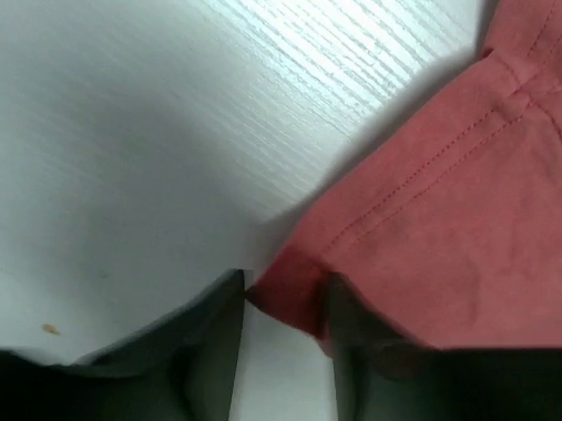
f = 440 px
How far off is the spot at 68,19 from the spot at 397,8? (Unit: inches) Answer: 3.7 in.
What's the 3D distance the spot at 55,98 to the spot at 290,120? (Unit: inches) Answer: 2.7 in.
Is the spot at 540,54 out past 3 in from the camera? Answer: Yes.
